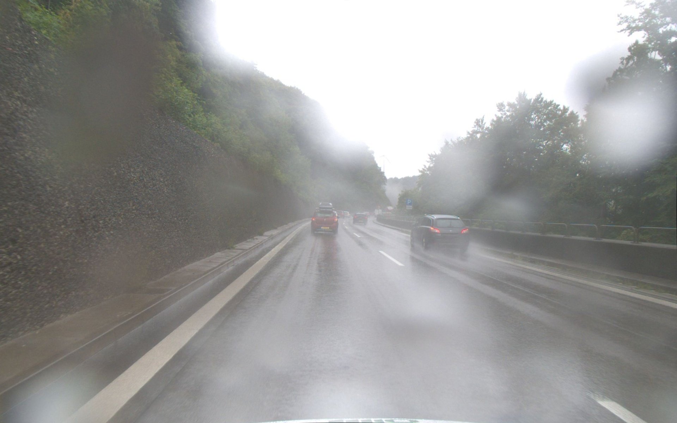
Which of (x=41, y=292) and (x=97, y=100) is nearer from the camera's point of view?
(x=41, y=292)

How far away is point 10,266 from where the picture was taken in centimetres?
599

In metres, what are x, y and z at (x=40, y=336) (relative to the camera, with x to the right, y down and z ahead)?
(-3.20, 1.29, 6.00)

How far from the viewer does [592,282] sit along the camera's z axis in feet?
43.1

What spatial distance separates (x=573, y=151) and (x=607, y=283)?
41.7 m

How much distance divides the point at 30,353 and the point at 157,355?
1.16m

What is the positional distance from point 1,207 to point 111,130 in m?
4.34

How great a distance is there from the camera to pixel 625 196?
37.9 m

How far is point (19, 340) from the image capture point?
18.7 ft

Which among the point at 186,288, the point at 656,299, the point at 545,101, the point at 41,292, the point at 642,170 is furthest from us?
the point at 545,101

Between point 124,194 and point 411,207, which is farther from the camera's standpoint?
point 411,207

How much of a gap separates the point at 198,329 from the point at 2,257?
2408mm

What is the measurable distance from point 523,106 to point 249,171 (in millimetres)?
42326

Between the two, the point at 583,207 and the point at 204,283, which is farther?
the point at 583,207

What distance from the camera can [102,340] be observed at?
5.95 metres

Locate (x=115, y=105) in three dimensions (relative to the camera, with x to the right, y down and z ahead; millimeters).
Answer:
(-4444, -1905, 11070)

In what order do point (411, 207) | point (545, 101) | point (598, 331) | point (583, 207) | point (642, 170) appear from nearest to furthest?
1. point (598, 331)
2. point (642, 170)
3. point (583, 207)
4. point (411, 207)
5. point (545, 101)

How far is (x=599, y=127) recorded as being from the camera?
45.3 metres

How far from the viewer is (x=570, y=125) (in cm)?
6127

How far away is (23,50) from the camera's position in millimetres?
7814

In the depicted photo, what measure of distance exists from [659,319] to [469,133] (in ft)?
228

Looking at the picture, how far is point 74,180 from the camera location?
8272 mm

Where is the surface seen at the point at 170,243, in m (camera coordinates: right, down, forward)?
(-3.69, 0.71, 12.08)
